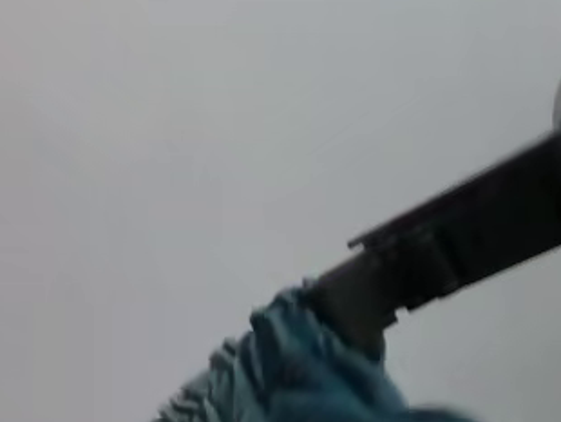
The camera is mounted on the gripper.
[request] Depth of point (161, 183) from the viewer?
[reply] around 61.1cm
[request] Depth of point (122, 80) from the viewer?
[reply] around 60.0cm
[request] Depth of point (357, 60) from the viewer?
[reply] around 75.4cm
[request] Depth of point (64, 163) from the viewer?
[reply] around 56.2cm
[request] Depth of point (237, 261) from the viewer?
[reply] around 64.7cm
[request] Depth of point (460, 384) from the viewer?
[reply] around 83.3cm
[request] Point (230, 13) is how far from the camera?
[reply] around 67.0cm
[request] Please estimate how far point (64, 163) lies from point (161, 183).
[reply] around 6.6cm
